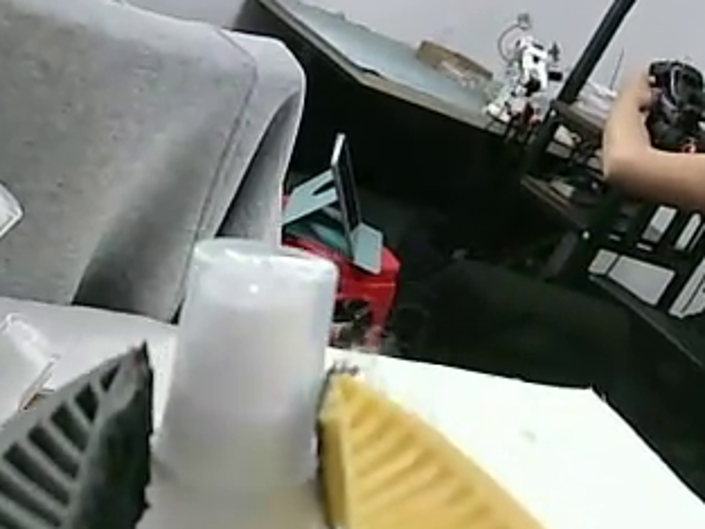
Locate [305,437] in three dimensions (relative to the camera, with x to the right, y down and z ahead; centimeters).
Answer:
(-0.6, 2.1, 12.5)

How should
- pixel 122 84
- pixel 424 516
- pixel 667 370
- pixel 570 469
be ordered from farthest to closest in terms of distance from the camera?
1. pixel 667 370
2. pixel 570 469
3. pixel 122 84
4. pixel 424 516

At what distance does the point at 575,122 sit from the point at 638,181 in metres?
0.443

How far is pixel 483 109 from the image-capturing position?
2316 mm

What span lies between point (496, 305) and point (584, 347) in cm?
17.6

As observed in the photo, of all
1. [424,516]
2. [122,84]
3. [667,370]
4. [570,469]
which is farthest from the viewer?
[667,370]

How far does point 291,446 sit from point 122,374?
0.022 meters

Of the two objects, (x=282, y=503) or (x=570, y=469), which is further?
(x=570, y=469)

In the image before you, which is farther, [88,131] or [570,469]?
[570,469]

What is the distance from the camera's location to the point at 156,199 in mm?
576

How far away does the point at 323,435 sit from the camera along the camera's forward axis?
12.4cm

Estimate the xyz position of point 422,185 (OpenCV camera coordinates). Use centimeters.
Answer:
(16.6, -18.9, 245.3)

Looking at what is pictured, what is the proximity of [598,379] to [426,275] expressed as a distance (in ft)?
1.276

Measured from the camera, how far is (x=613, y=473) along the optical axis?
742 millimetres

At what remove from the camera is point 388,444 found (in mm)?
115

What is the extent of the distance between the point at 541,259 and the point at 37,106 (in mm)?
1890

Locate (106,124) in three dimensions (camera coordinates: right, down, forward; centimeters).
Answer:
(-12.8, -7.2, 51.8)

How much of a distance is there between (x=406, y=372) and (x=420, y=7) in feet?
7.029

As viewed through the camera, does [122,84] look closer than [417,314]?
Yes

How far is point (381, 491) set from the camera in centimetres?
10.7

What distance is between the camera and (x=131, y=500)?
0.116m

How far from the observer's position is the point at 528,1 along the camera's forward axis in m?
2.859

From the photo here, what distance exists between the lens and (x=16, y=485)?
9.6 cm
